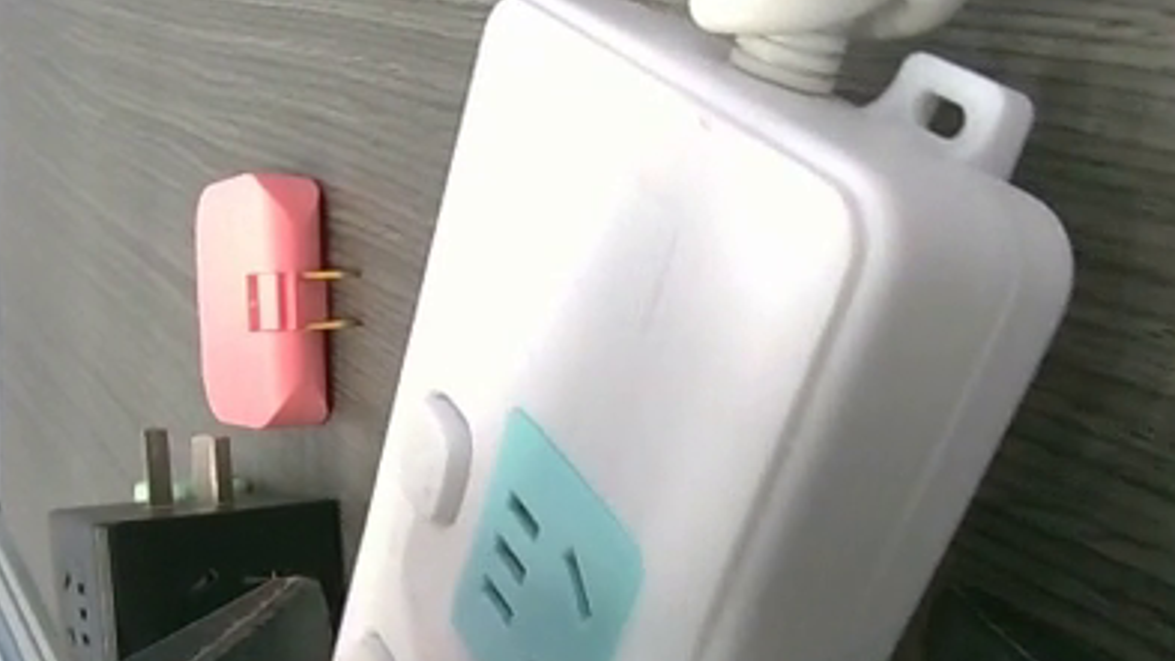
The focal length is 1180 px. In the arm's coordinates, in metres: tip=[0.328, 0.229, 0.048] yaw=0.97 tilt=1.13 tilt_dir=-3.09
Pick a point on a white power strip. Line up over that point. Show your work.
White power strip: at (736, 321)
Spot straight below the gripper: (622, 612)
Offset right in the picture: about 0.040 m
Offset up in the picture: about 0.035 m
Picture right, in the arm's axes = (cos(yaw), sin(yaw)) = (cos(0.97), sin(0.97)) = (0.565, 0.825)
Picture up, in the arm's axes = (-sin(yaw), cos(yaw)) = (-0.825, 0.565)
Move = offset right * picture right + offset up * picture up = 0.040 * (0.565, 0.825) + 0.035 * (-0.825, 0.565) = (-0.006, 0.053) m
Goal = tip + move = (0.328, 0.229) + (-0.006, 0.053) = (0.322, 0.282) m
Distance to move = sqrt((-0.006)^2 + 0.053^2) = 0.053 m
Lined up to begin with (within 0.02 m)? 0.053 >= 0.02, so no
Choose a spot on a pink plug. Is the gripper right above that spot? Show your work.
Pink plug: at (264, 285)
Spot straight below the gripper: (622, 612)
Offset right in the picture: about -0.171 m
Offset up in the picture: about 0.053 m
Picture right, in the arm's axes = (cos(yaw), sin(yaw)) = (cos(0.97), sin(0.97)) = (0.565, 0.825)
Picture up, in the arm's axes = (-sin(yaw), cos(yaw)) = (-0.825, 0.565)
Move = offset right * picture right + offset up * picture up = -0.171 * (0.565, 0.825) + 0.053 * (-0.825, 0.565) = (-0.140, -0.111) m
Goal = tip + move = (0.328, 0.229) + (-0.140, -0.111) = (0.188, 0.118) m
Distance to move = sqrt((-0.140)^2 + (-0.111)^2) = 0.179 m
Lined up (within 0.02 m)? 0.179 >= 0.02, so no
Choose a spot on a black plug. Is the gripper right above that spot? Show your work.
Black plug: at (145, 569)
Spot straight below the gripper: (622, 612)
Offset right in the picture: about -0.168 m
Offset up in the picture: about -0.016 m, after correcting for the viewing angle (in raw pixels, the point is above the landing spot)
Picture right, in the arm's axes = (cos(yaw), sin(yaw)) = (cos(0.97), sin(0.97)) = (0.565, 0.825)
Picture up, in the arm's axes = (-sin(yaw), cos(yaw)) = (-0.825, 0.565)
Move = offset right * picture right + offset up * picture up = -0.168 * (0.565, 0.825) + (-0.016) * (-0.825, 0.565) = (-0.082, -0.148) m
Goal = tip + move = (0.328, 0.229) + (-0.082, -0.148) = (0.246, 0.081) m
Distance to move = sqrt((-0.082)^2 + (-0.148)^2) = 0.169 m
Lined up (within 0.02 m)? 0.169 >= 0.02, so no
